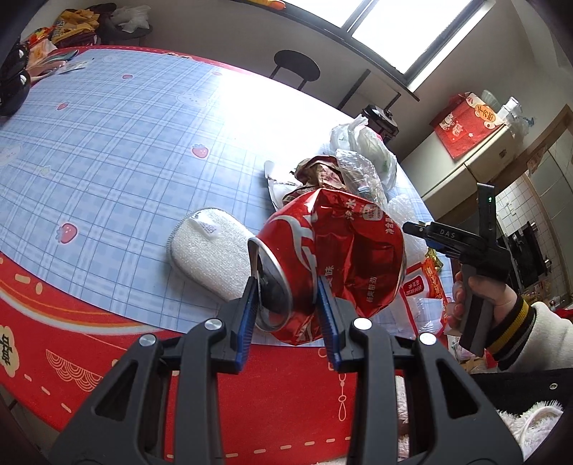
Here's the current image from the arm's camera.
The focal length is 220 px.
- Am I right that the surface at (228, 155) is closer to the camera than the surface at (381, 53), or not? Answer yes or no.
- yes
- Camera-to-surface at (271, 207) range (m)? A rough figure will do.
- 0.29 meters
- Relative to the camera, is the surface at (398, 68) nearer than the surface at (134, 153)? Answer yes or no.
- no
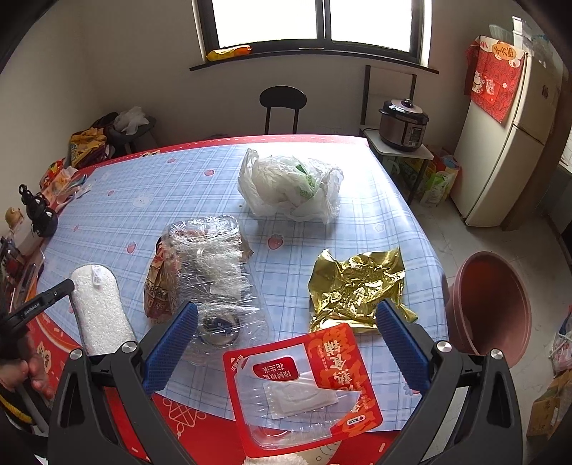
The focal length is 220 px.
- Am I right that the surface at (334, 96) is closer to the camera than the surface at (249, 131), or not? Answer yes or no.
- yes
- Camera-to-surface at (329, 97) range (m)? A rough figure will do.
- 1.16 meters
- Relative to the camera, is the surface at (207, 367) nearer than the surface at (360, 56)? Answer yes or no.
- yes
